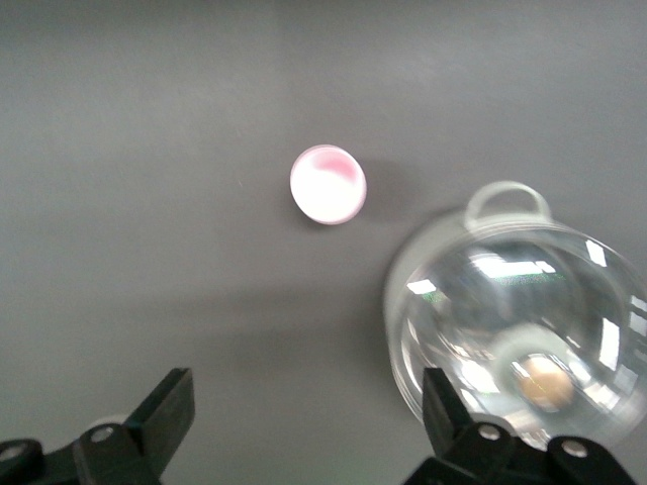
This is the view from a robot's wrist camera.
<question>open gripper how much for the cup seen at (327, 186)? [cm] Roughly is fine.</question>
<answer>8 centimetres</answer>
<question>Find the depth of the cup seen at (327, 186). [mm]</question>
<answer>460 millimetres</answer>
